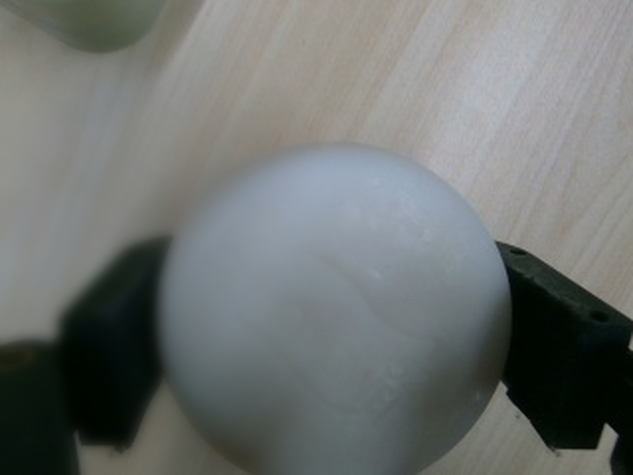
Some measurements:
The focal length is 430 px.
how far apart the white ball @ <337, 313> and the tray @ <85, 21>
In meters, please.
~0.106 metres
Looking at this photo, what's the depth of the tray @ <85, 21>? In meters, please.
~0.112 metres
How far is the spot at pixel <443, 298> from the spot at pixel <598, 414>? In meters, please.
~0.031 metres
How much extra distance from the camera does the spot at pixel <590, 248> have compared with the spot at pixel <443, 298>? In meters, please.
~0.084 metres
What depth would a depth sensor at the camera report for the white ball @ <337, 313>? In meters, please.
~0.070 metres
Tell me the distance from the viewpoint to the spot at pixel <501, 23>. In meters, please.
~0.145 metres
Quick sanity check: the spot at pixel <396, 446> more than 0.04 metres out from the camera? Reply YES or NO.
YES
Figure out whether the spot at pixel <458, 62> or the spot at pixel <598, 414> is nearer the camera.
the spot at pixel <598, 414>
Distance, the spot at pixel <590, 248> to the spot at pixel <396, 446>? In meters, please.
~0.121 metres
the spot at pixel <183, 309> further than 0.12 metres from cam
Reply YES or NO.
NO
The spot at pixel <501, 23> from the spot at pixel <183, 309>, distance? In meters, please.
~0.138 metres
